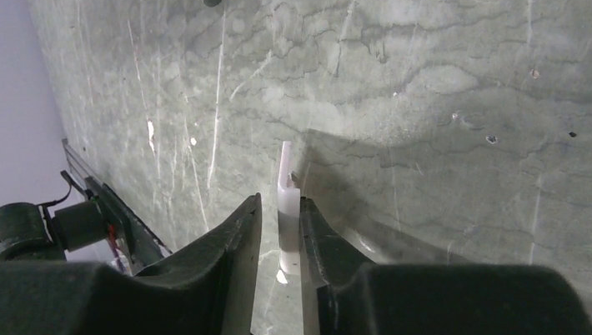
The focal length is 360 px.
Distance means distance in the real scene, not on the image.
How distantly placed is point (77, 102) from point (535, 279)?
59.8cm

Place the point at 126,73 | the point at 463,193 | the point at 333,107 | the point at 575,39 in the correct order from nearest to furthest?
the point at 575,39, the point at 463,193, the point at 333,107, the point at 126,73

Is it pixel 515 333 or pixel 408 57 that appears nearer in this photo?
pixel 515 333

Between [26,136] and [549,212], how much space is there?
829mm

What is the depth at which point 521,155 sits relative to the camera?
0.091 metres

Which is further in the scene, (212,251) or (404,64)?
(404,64)

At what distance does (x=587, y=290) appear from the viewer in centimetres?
8.9

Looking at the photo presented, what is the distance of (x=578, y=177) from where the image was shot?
0.275 feet

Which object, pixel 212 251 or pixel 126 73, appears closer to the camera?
pixel 212 251

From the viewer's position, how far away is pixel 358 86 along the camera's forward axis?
124mm

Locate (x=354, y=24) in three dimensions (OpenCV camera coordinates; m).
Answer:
(0.019, -0.047, 0.118)

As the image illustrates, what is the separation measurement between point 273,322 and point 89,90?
37.1cm

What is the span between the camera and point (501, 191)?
0.098m

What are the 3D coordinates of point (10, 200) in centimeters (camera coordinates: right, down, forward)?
(-55.2, 6.3, 68.9)

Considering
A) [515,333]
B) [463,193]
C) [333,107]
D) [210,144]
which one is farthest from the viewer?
[210,144]

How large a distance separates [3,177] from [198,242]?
78.2 cm

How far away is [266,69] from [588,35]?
0.114m

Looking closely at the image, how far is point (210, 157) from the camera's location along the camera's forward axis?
0.228m

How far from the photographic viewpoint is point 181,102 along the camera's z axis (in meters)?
0.239

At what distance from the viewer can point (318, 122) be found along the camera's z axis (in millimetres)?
144

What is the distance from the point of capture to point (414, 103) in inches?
4.33

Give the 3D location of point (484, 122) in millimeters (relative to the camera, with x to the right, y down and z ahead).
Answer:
(50, -12, 96)

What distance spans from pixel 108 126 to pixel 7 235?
7.40 inches
